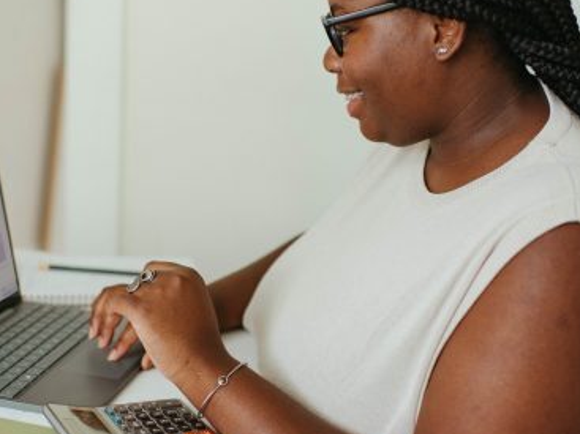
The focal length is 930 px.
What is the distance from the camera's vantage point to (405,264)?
1.04m

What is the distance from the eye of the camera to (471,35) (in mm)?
1006

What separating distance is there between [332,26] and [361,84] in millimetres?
74

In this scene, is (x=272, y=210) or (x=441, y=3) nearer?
(x=441, y=3)

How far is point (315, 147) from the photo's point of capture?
204 cm

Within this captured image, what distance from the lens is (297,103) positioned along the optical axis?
2019 mm

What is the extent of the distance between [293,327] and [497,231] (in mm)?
321

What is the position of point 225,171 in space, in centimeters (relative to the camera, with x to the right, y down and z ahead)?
(-15, -10, 209)

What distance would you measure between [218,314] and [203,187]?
75 cm

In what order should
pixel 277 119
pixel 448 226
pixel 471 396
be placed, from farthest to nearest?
pixel 277 119, pixel 448 226, pixel 471 396

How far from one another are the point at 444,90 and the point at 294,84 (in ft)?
3.25

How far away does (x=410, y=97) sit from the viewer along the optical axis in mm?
1053

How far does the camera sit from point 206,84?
6.72 feet

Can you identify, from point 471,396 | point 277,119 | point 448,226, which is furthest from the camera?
point 277,119

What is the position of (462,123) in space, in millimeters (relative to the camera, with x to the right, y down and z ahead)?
(199, -108, 1070)

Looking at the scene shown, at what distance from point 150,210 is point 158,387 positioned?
1.04 meters

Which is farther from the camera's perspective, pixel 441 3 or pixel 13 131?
pixel 13 131

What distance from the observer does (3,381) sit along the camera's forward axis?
1090 mm

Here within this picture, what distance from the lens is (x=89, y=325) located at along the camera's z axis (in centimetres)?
130

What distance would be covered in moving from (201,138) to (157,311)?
1022 millimetres

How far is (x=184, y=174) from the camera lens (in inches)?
83.2

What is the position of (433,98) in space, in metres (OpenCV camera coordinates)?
(0.16, -0.13, 1.05)

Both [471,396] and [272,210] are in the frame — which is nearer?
[471,396]
